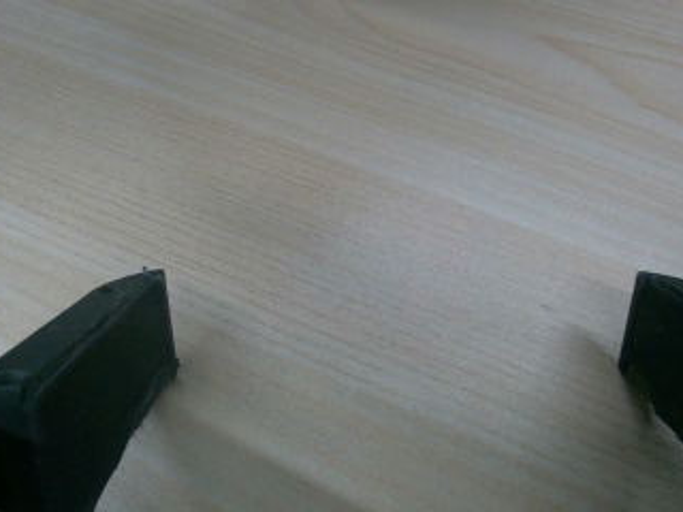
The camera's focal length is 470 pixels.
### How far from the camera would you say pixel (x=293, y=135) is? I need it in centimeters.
12.8 centimeters

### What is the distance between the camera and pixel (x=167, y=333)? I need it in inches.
3.3 inches

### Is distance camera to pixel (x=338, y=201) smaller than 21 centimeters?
yes

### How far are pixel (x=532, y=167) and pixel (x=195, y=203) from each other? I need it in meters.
0.089 meters

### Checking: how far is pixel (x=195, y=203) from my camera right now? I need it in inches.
4.7 inches

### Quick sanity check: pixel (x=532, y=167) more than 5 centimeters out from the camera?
yes

